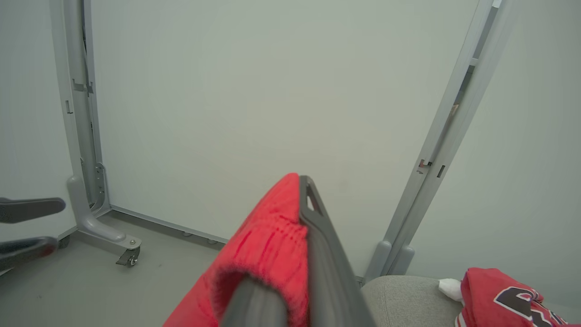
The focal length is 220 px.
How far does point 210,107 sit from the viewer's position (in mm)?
644

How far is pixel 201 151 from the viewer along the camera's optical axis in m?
0.70

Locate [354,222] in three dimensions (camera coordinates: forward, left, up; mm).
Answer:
(692, -195, -133)

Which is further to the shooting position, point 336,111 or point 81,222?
point 81,222

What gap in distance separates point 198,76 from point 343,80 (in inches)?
15.77

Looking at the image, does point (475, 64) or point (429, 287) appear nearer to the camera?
point (429, 287)

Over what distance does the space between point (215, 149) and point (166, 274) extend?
1.469ft

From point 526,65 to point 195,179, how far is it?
92.6 cm

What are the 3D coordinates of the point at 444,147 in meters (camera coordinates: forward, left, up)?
(0.572, -0.398, 0.085)

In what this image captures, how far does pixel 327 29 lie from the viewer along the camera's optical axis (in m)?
0.51

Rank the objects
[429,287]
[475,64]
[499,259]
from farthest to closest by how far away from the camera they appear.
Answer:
[499,259] → [475,64] → [429,287]

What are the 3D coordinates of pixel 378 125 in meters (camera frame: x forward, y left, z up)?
(0.581, -0.228, 0.144)

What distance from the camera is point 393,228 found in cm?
67.6

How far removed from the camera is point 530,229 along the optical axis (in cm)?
59.8

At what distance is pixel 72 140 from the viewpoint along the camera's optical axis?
63.5 centimetres

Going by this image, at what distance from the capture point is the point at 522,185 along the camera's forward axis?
563 mm

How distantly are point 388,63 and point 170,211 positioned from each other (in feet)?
2.73

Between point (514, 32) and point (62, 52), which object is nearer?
point (514, 32)

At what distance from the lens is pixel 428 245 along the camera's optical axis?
674 millimetres

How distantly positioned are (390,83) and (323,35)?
7.83 inches

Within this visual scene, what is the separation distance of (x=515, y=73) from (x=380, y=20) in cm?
33.2

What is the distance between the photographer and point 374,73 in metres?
0.54

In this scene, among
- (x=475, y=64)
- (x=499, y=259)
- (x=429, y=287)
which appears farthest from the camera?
(x=499, y=259)
